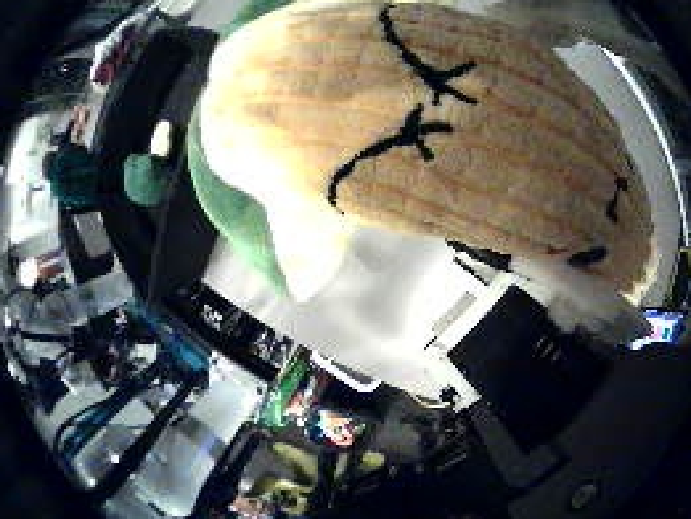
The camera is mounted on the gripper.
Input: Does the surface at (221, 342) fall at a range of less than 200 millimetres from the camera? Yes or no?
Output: no
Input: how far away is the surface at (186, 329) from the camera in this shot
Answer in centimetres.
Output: 36.2 centimetres
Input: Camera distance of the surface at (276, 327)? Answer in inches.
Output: 14.4 inches
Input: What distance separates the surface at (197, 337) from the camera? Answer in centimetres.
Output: 35.5 centimetres
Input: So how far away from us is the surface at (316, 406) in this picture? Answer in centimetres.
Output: 92.6 centimetres
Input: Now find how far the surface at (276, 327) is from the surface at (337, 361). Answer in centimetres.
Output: 13.3 centimetres
